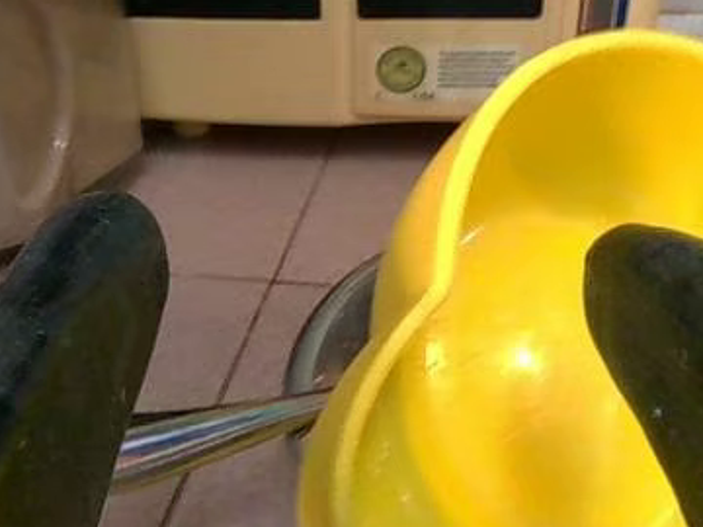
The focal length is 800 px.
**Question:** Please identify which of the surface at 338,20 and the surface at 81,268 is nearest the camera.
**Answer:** The surface at 81,268

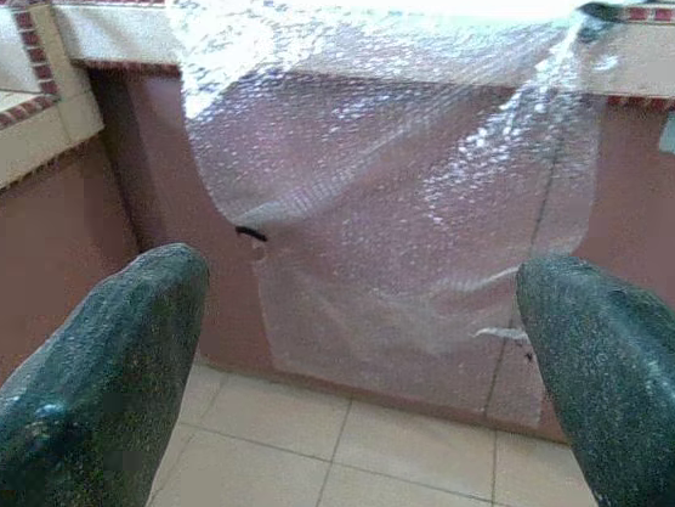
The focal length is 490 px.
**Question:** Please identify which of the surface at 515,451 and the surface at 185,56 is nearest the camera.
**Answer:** The surface at 185,56

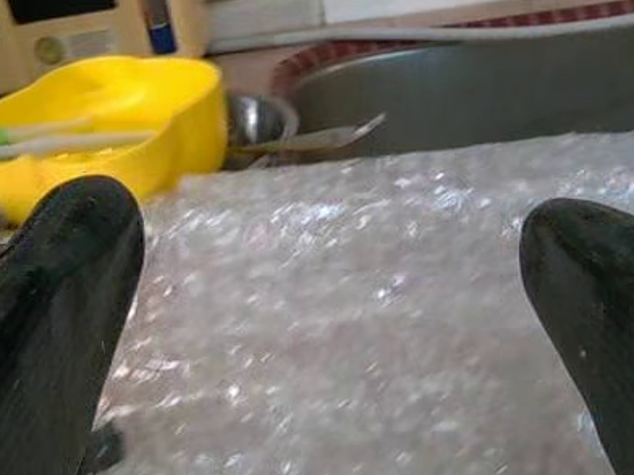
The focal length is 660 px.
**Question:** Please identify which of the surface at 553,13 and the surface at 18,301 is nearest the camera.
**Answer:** The surface at 18,301

